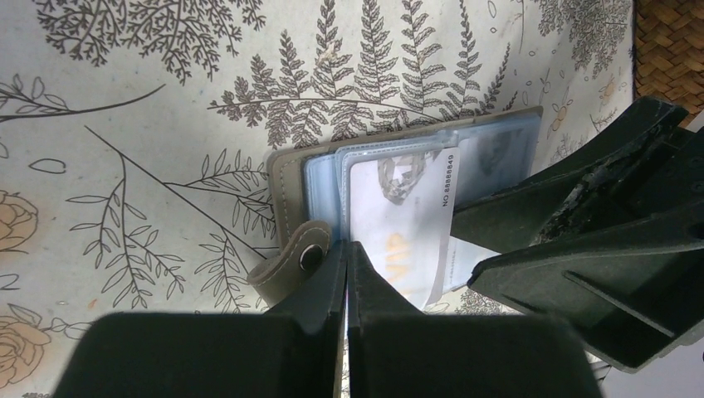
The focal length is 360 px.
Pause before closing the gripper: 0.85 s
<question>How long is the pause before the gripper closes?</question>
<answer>The pause before the gripper closes is 0.85 s.</answer>
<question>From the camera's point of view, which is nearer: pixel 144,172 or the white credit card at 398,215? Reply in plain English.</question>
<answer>Pixel 144,172 is the nearer one.</answer>
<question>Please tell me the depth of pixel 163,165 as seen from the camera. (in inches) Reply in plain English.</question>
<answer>Pixel 163,165 sits about 4.2 in away.</answer>
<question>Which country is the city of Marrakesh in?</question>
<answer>Marrakesh is in Morocco.</answer>
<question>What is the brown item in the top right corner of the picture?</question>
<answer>It is something woven, like part of a basket or a wicker mat.</answer>
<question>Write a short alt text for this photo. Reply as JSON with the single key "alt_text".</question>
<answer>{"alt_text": "A dark gripper beside an open card holder with clear sleeves, lying on a cloth printed with ferns and flowers"}</answer>
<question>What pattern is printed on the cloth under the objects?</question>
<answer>Ferns, leafy sprigs and flowers</answer>
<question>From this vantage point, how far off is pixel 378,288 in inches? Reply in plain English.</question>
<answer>The camera is 3.7 in from pixel 378,288.</answer>
